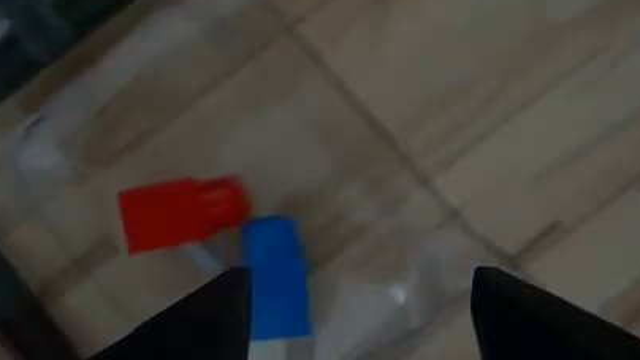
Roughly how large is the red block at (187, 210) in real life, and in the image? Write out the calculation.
Real size: about 6.2 cm
Opposite edges: (122, 222), (248, 200)
Size in the image = sqrt((248 - 122)^2 + (222 - 200)^2) = 128 px
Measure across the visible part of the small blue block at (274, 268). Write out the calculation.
Real size: about 5.9 cm
Opposite edges: (270, 216), (281, 337)
Size in the image = sqrt((281 - 270)^2 + (337 - 216)^2) = 121 px
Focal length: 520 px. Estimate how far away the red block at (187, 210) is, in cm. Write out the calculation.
Depth = focal length * real size / size in the image = 520 * 6.2 / 128 = 25.2 cm
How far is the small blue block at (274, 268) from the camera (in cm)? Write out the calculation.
Depth = focal length * real size / size in the image = 520 * 5.9 / 121 = 25.4 cm
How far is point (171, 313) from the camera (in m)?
0.082
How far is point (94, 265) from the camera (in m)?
0.282
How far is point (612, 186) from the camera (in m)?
0.286
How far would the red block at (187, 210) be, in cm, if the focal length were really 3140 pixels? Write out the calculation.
Depth = focal length * real size / size in the image = 3140 * 6.2 / 128 = 152.1 cm
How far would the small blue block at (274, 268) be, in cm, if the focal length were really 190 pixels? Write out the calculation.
Depth = focal length * real size / size in the image = 190 * 5.9 / 121 = 9.3 cm
